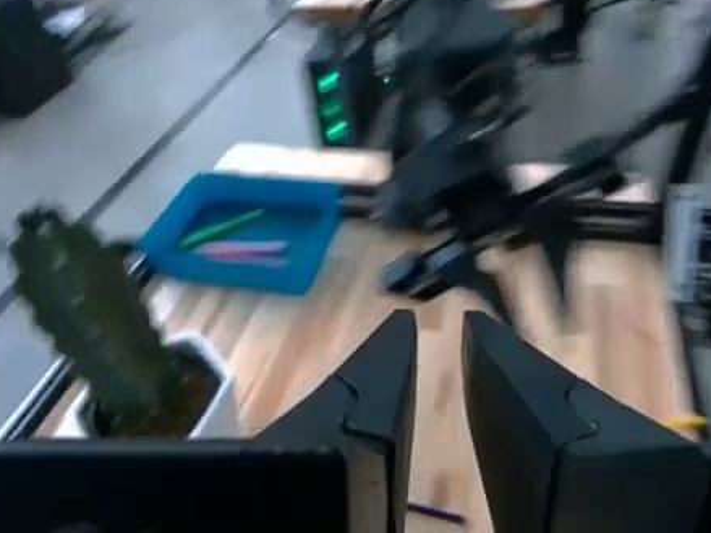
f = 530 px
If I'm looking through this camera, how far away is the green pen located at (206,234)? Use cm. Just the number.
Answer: 84.0
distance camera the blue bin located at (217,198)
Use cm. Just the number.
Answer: 88.9
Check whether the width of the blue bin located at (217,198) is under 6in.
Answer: No.
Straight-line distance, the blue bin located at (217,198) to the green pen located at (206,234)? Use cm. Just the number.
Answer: 7.9
